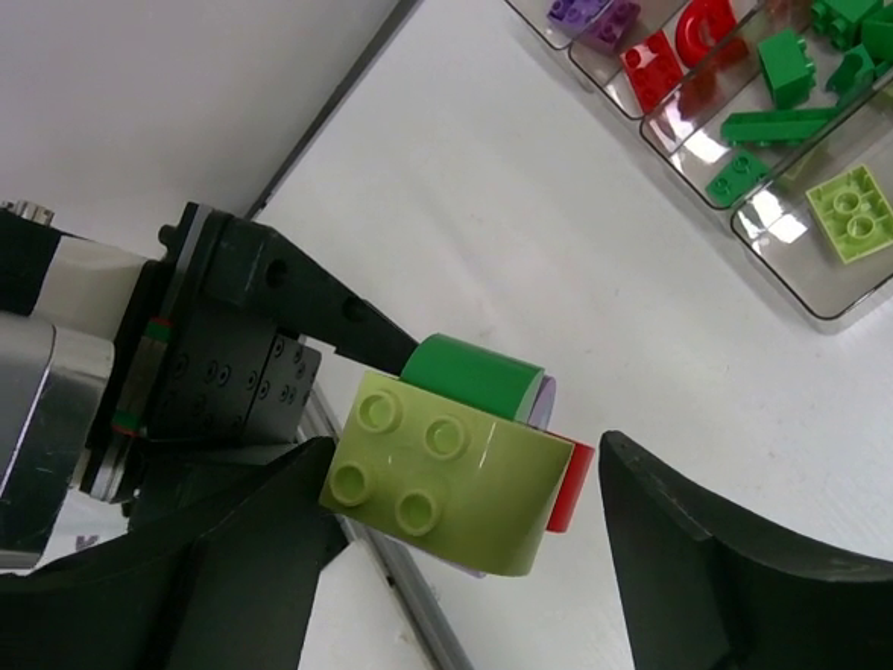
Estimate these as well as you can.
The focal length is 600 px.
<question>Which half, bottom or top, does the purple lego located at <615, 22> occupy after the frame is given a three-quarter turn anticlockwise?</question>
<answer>bottom</answer>
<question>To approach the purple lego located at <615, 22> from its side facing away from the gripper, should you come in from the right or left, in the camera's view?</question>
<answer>right</answer>
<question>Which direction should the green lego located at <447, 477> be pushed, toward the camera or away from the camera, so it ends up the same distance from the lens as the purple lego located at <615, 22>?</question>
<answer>away from the camera</answer>
